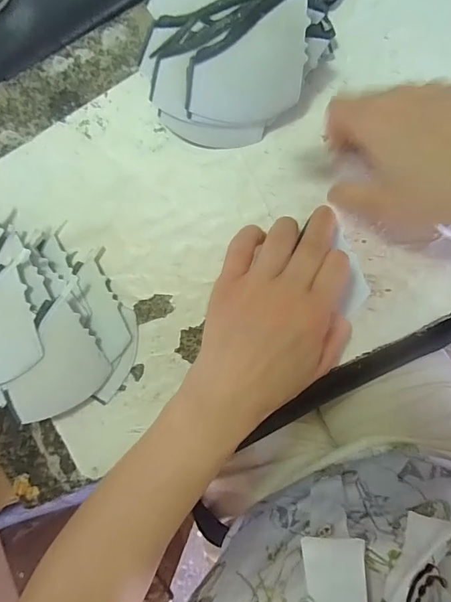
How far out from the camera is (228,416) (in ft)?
0.863

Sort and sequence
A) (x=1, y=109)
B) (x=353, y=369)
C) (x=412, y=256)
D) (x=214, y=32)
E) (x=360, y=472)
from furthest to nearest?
(x=353, y=369) → (x=360, y=472) → (x=1, y=109) → (x=412, y=256) → (x=214, y=32)

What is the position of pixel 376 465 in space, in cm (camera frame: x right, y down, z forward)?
(12.8, 13.8, 36.7)

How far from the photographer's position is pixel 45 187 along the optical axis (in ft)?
1.083

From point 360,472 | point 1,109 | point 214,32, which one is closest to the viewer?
point 214,32

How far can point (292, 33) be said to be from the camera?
0.243 meters

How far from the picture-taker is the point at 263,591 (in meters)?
0.248

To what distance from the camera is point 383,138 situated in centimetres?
22.0

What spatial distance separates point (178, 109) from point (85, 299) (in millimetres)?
152

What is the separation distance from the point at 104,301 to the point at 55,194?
0.298 ft

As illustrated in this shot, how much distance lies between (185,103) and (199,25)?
1.84 inches

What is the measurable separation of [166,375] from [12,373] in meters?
0.107

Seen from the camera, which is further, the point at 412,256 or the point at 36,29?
the point at 36,29

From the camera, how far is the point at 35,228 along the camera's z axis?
33.3 cm

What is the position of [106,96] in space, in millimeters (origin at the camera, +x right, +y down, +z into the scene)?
(-89, -152, 312)

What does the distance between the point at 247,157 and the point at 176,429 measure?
19.0 centimetres

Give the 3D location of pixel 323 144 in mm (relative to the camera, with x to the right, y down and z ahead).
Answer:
(70, -112, 293)

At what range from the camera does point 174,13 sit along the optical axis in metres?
0.261

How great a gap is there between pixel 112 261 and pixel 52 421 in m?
0.133

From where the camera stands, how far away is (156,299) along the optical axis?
0.327 metres

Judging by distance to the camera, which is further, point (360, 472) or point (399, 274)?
point (360, 472)

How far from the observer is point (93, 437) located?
1.143ft
